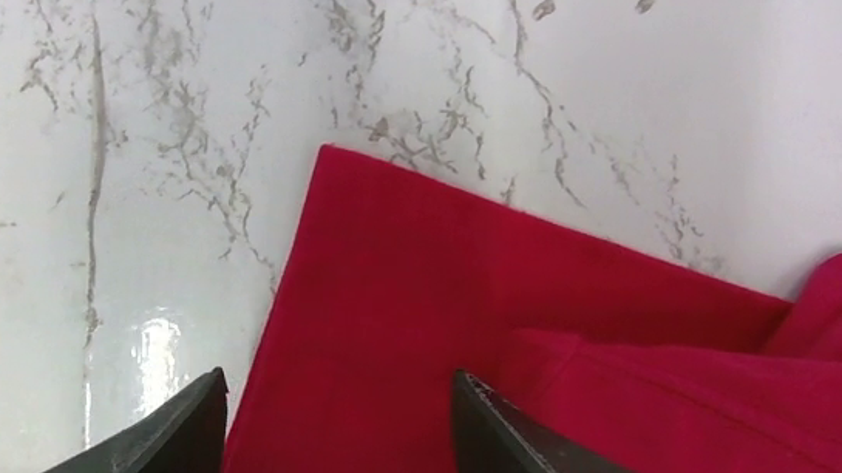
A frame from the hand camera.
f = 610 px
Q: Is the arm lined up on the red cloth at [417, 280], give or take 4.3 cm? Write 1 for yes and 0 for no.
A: 1
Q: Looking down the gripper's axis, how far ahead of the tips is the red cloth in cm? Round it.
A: 3 cm.
